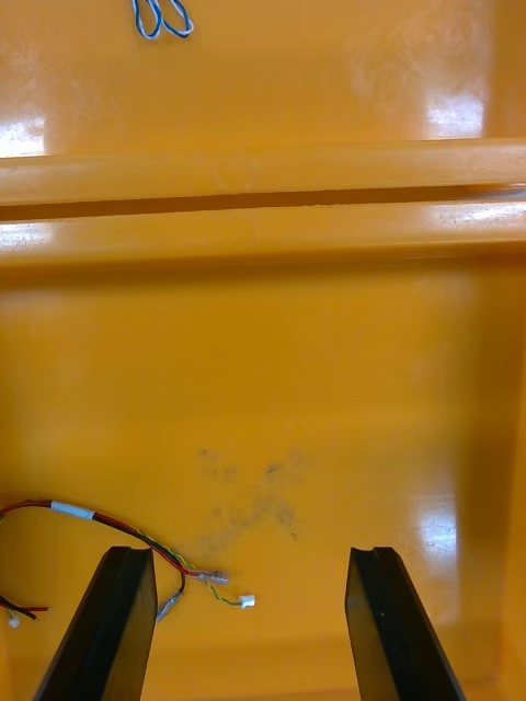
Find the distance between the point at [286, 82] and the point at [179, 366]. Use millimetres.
145 millimetres or so.
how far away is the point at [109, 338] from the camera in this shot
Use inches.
It's about 8.6 inches away.
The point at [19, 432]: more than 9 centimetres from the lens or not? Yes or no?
yes
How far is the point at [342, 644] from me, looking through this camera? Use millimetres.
It's 261 millimetres away.
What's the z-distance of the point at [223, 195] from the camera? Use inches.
Approximately 5.7 inches.
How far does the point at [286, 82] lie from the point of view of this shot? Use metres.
Roughly 0.200 metres.
